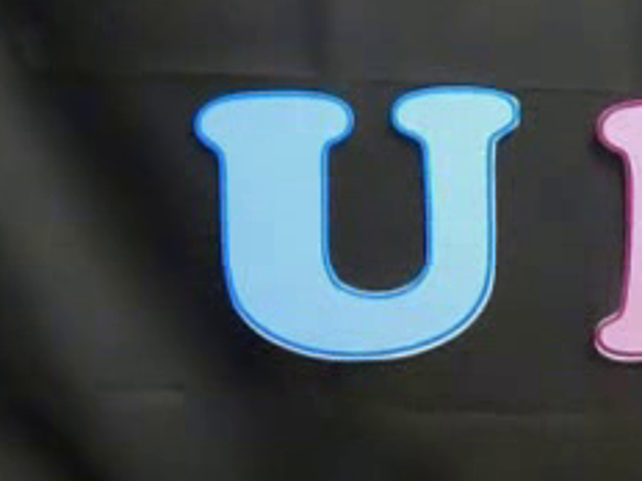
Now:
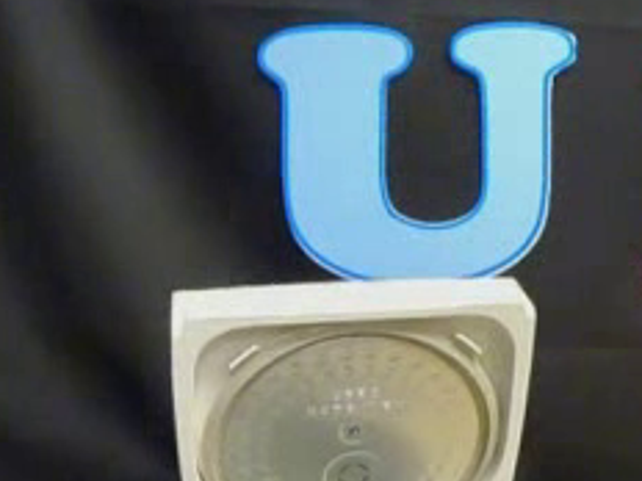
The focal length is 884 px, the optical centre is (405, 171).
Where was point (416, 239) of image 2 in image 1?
[360, 308]
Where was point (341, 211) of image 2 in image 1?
[283, 281]
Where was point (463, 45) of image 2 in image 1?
[405, 111]
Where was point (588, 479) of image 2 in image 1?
out of view
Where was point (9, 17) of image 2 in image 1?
out of view
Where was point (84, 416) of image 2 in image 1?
out of view
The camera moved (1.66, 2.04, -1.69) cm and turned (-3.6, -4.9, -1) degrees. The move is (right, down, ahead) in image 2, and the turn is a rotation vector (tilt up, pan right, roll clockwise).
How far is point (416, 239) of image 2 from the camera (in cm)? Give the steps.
Match in image 1: (360, 308)
Lens distortion: too large to triangulate
Depth ≈ 92.7 cm
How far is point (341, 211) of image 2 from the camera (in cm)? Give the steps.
Match in image 1: (283, 281)
Lens distortion: too large to triangulate
Depth ≈ 93.1 cm
